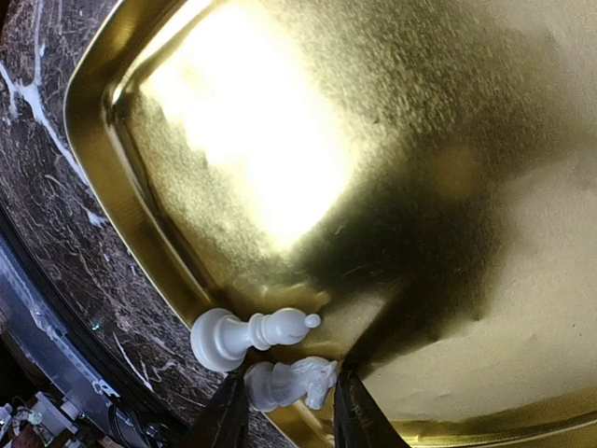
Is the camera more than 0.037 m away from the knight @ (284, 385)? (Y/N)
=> Y
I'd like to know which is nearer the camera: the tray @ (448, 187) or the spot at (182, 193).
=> the tray @ (448, 187)
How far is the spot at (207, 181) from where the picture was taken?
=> 0.077 m
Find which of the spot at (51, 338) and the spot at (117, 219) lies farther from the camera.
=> the spot at (51, 338)
